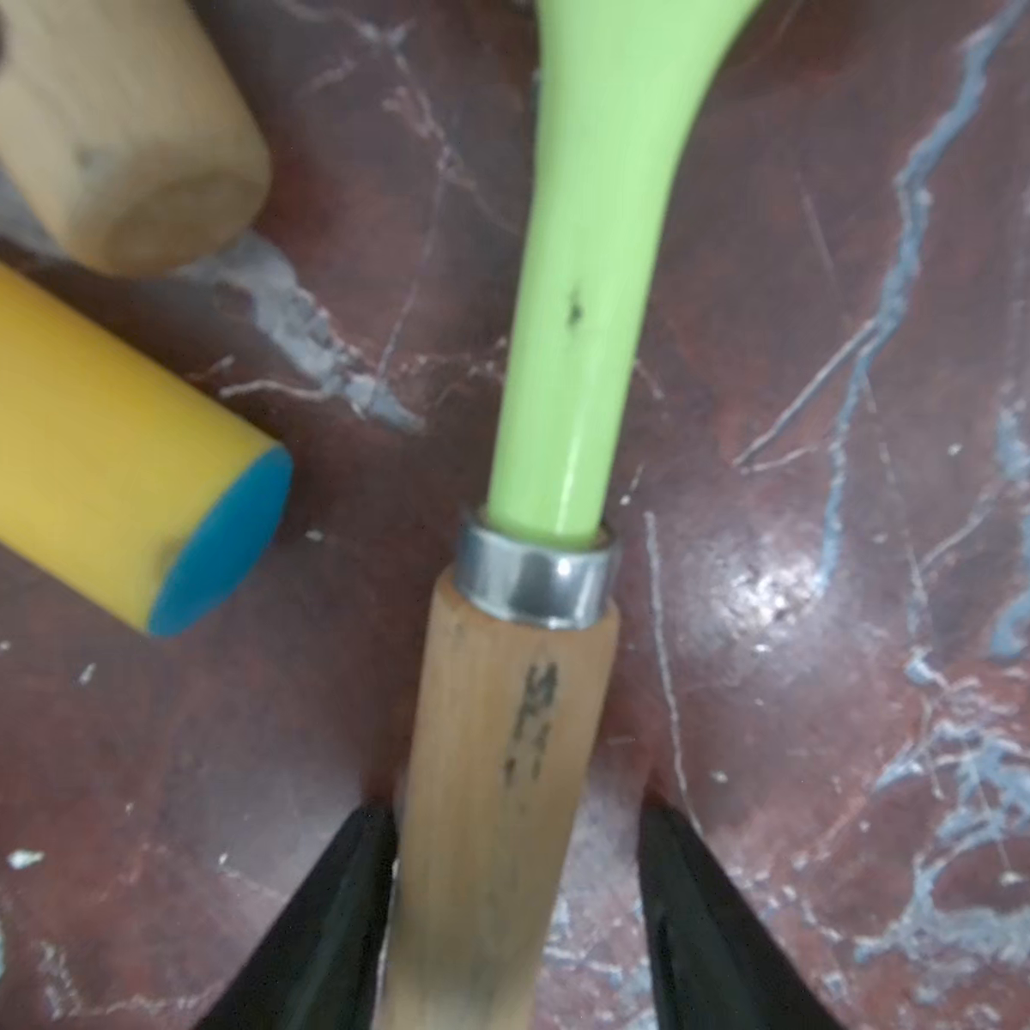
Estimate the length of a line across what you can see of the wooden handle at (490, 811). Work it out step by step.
Physical size ≈ 2.1 cm
Endpoints: (405, 799), (572, 824)
Apparent size = √((572 − 405)² + (824 − 799)²) = 169 px
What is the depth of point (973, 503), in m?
0.084
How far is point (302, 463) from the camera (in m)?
0.083
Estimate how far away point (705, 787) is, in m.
0.095
